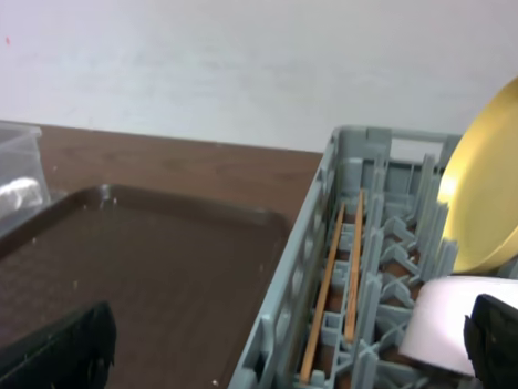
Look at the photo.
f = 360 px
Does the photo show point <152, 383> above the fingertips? no
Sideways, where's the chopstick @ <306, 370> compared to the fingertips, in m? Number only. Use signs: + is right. +0.014
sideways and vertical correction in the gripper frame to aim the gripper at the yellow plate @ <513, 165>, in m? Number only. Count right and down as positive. (+0.197, +0.032)
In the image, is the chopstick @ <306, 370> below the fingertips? yes
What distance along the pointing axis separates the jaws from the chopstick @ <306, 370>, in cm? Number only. 10.5
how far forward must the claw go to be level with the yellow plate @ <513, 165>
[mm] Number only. 222
